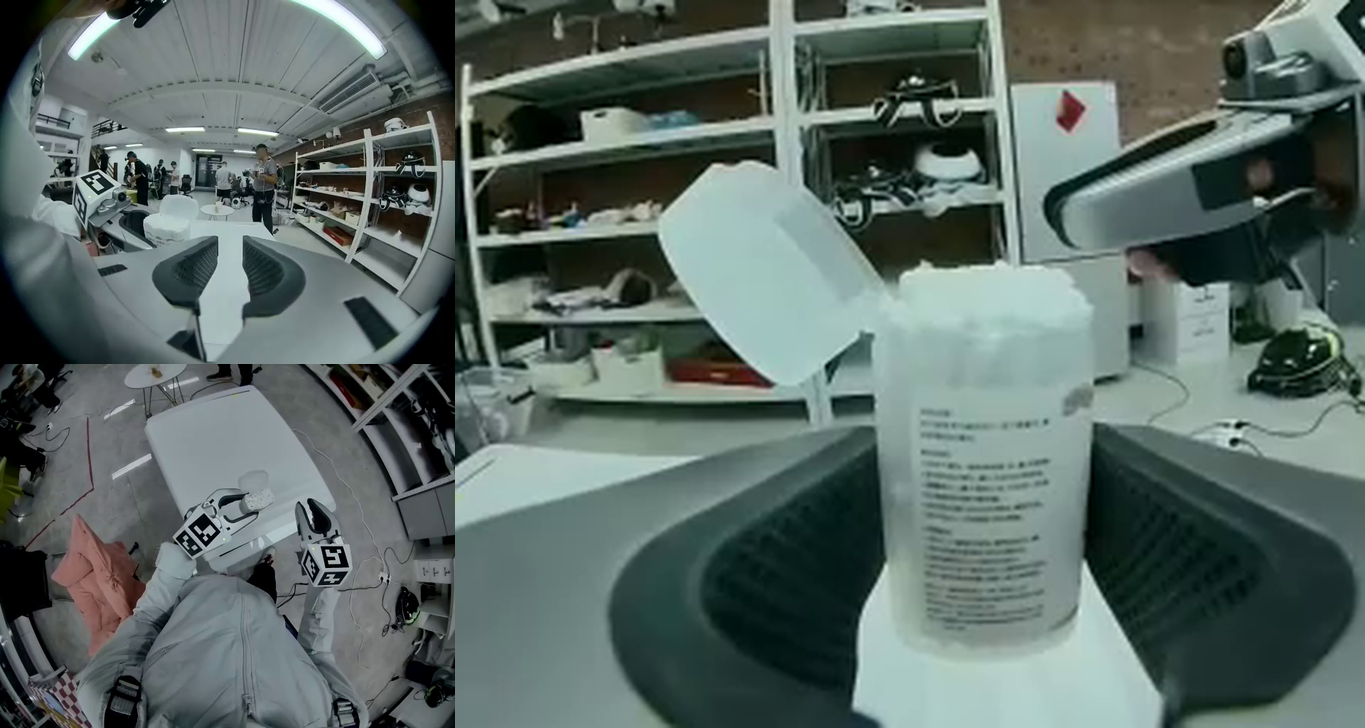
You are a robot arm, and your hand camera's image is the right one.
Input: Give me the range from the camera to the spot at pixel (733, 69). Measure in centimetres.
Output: 234.1 cm.
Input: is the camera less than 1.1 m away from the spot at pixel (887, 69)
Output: Nope.
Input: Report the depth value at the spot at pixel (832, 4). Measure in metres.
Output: 2.286 m.
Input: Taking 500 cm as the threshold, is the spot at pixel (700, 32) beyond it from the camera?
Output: Nope.
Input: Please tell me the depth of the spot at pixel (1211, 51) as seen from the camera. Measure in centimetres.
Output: 228.7 cm.
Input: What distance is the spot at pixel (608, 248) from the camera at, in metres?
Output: 2.840 m.
